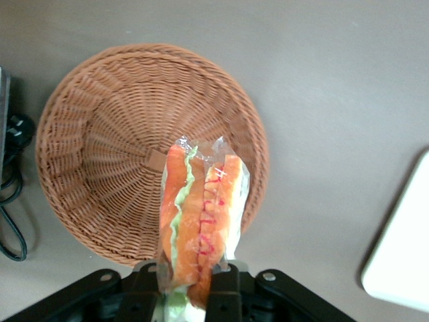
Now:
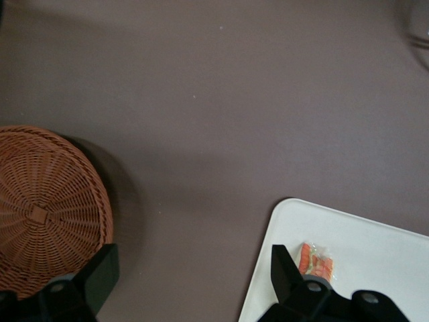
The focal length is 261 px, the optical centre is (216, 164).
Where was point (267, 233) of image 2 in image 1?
[409, 184]
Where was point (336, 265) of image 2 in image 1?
out of view
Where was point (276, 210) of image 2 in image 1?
[424, 160]
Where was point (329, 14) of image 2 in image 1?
out of view
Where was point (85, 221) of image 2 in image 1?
hidden
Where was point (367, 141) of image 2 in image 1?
out of view
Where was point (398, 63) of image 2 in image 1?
out of view
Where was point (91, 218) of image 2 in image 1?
hidden
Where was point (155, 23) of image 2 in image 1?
out of view
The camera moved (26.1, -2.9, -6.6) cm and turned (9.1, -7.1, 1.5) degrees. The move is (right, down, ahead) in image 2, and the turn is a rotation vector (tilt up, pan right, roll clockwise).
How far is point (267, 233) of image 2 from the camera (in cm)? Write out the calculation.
In image 1: (409, 184)
Lens distortion: small
Without the rotation = (409, 184) rotated by (-9.1, 7.1, -1.5) degrees = (472, 225)
Disparity in x = 472 - 267 = 205 px
Pixels from centre = 472 - 216 = 256 px
Depth = (focal length * move right - pixels from centre * move ahead) / disparity = (261 * 26.1 - 256 * (-6.6)) / 205 = (6812.1 - (-1689.6)) / 205 = 8501.7 / 205 = 41.5 cm
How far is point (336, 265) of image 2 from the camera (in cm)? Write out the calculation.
In image 1: out of view, so can't triangulate
Depth: about 40.7 cm
